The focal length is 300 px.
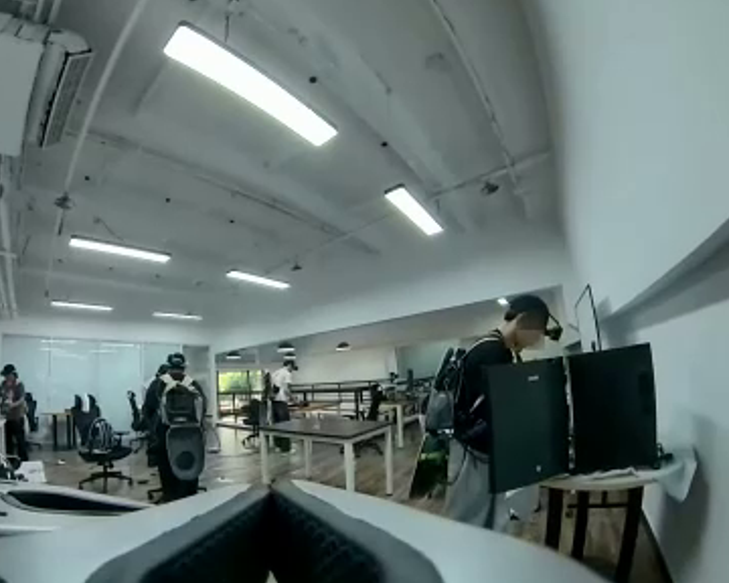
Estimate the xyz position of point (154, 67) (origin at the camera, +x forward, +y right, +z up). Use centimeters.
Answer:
(165.4, -138.5, 171.7)

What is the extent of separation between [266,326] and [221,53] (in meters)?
5.33

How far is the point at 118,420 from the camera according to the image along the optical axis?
13.297 ft

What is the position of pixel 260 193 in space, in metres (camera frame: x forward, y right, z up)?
(3.466, -1.193, 1.204)

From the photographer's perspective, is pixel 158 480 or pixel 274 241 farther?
pixel 274 241

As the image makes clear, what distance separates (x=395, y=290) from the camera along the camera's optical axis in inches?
206.92

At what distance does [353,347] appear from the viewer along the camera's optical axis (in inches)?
228.26

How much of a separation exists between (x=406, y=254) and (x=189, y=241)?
3.56m

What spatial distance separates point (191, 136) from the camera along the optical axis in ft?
7.90

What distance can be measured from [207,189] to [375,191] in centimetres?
205.3

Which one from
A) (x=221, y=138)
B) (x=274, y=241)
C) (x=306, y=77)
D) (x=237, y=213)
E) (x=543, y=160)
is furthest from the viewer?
(x=274, y=241)

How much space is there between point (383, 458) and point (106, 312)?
5.48 meters

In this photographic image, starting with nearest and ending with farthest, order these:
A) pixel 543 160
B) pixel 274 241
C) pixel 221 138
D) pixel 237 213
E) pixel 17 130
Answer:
pixel 17 130, pixel 221 138, pixel 543 160, pixel 237 213, pixel 274 241

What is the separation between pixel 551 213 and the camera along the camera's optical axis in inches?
163.94

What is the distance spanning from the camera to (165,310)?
4930 mm

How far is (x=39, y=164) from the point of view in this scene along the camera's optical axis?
1971mm

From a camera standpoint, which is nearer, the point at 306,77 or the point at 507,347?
the point at 507,347

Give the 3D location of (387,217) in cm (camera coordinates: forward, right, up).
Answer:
(441.5, 34.4, 103.8)

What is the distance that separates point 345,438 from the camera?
2354mm

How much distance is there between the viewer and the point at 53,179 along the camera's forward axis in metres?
2.23

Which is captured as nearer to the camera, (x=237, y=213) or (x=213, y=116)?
(x=213, y=116)

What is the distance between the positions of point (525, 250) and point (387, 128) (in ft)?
8.82

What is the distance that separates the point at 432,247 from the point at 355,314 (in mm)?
1740
